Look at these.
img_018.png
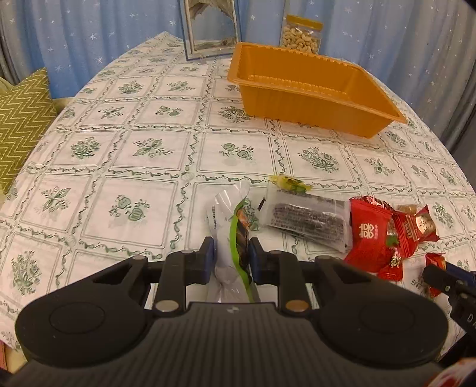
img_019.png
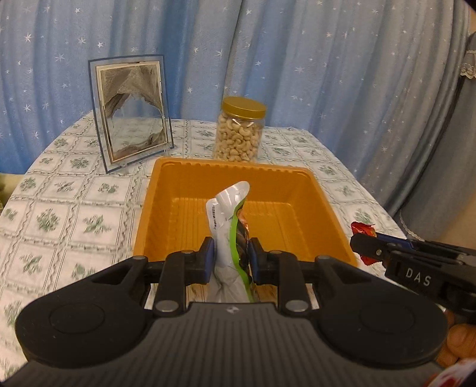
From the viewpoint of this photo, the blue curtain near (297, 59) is 63 cm away.
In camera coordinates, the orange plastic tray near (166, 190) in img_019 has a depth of 34 cm.
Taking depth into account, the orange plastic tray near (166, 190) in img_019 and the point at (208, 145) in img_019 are 24 cm apart.
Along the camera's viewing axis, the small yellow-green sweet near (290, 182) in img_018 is 20 cm out.
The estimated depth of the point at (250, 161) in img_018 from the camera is 24 cm.
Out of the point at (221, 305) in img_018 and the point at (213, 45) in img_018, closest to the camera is the point at (221, 305) in img_018.
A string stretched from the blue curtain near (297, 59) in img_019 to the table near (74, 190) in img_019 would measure 73 cm.
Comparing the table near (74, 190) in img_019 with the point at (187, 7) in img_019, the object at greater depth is the point at (187, 7) in img_019.
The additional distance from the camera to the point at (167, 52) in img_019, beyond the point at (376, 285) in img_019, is 52 cm.
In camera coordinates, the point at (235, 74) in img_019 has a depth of 63 cm.
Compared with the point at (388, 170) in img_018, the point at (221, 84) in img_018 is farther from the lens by 11 cm.
